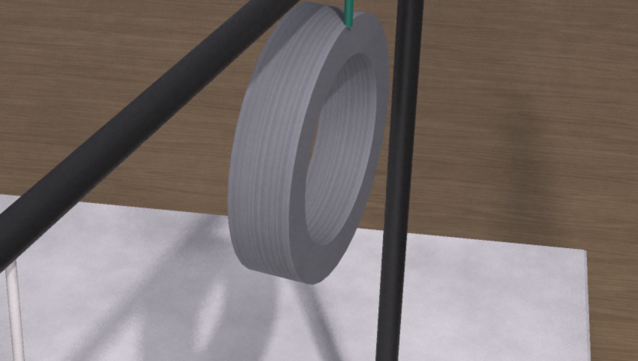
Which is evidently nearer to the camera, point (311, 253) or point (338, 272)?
point (311, 253)

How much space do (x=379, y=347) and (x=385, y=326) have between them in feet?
0.04

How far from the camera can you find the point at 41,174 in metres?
2.68

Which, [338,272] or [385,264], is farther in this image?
[338,272]

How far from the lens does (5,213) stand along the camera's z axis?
36.7cm

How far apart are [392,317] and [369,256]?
0.23 m

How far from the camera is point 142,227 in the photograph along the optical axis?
3.126 ft

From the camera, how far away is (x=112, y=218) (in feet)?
3.15

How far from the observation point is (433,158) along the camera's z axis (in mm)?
2770

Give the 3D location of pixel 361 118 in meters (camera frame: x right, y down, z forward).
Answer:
(0.017, -0.025, 0.623)

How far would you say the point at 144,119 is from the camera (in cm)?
41.2

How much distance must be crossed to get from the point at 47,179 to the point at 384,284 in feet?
1.09

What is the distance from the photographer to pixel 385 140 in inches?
111.12

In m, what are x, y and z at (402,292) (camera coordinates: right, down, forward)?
(0.038, 0.051, 0.697)

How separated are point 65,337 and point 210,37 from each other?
0.43m

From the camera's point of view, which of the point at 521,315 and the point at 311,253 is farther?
the point at 521,315

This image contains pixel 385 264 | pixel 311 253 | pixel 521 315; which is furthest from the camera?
pixel 521 315

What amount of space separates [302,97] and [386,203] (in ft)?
0.47

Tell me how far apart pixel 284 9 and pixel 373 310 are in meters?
0.42

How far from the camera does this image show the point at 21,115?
2.86 m

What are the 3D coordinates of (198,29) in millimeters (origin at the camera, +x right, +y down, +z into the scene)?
(-253, -316, 3205)

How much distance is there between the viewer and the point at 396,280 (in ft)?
2.27

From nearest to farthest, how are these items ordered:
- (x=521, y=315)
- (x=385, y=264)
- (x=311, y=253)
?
(x=311, y=253), (x=385, y=264), (x=521, y=315)
